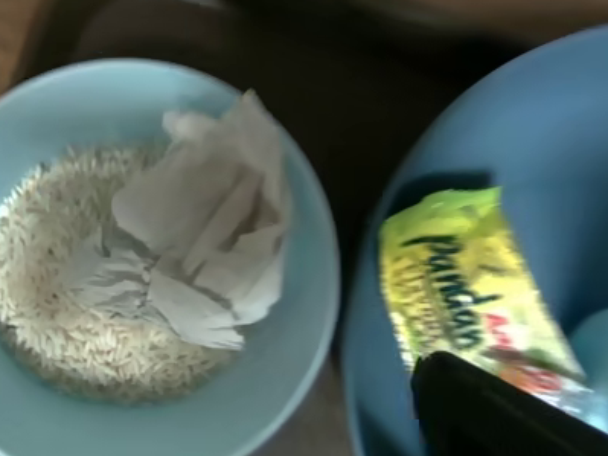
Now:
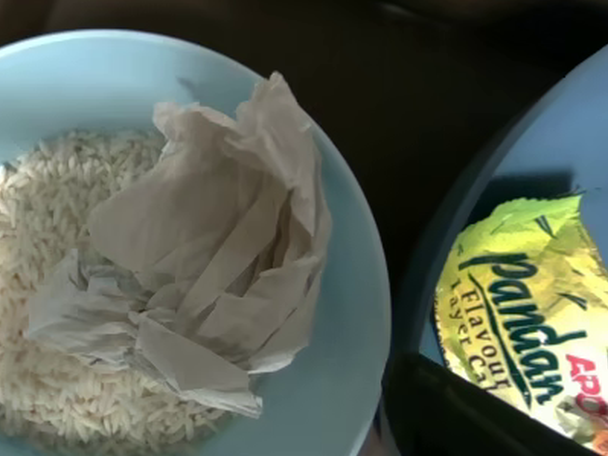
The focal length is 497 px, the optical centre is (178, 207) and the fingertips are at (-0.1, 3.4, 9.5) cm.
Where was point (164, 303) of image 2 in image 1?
[169, 263]
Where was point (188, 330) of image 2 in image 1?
[187, 281]
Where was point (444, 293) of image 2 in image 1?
[389, 265]
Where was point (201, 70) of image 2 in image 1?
[198, 89]
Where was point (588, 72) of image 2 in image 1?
[481, 92]
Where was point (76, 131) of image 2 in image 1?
[97, 139]
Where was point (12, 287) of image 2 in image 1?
[48, 259]
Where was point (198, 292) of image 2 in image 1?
[195, 253]
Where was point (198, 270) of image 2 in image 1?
[194, 237]
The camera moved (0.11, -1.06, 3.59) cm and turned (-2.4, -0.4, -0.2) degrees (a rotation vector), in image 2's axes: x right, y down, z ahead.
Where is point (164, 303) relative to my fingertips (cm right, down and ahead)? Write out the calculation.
Same point in image 1: (169, 263)
Lens distortion: small
Without the rotation = (169, 263) rotated by (2.4, 0.4, 0.2) degrees = (172, 242)
Shift in y = 242 - 303 = -61 px
Pixels from centre = 242 - 207 = 35 px
Depth = (focal length * move down - pixels from centre * move ahead) / shift = (497 * (-1.06) - 35 * 3.59) / (-61) = (-526.82 - 125.65) / (-61) = -652.47 / (-61) = 10.7 cm
Right of the camera = (x - centre x) * depth / focal length = (164 - 178) * 10.7 / 497 = -0.3 cm
Down from the camera = (y - centre y) * depth / focal length = (303 - 207) * 10.7 / 497 = 2.1 cm
From the fingertips = (right, down, depth) - fingertips = (-0.3, 2.1, 10.7) - (-0.1, 3.4, 9.5) = (-0.2, -1.3, 1.2) cm
Between the fingers? no
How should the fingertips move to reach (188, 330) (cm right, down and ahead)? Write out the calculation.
Same point in image 1: (187, 281)
Lens distortion: small
Without the rotation = (187, 281) rotated by (2.4, 0.4, 0.2) degrees = (190, 260)
Shift in y = 260 - 330 = -70 px
Pixels from centre = 260 - 207 = 53 px
Depth = (focal length * move down - pixels from centre * move ahead) / shift = (497 * (-1.06) - 53 * 3.59) / (-70) = (-526.82 - 190.27) / (-70) = -717.09 / (-70) = 10.2 cm
Right of the camera = (x - centre x) * depth / focal length = (188 - 178) * 10.2 / 497 = 0.2 cm
Down from the camera = (y - centre y) * depth / focal length = (330 - 207) * 10.2 / 497 = 2.5 cm
From the fingertips = (right, down, depth) - fingertips = (0.2, 2.5, 10.2) - (-0.1, 3.4, 9.5) = (0.3, -0.9, 0.7) cm
Between the fingers? maybe
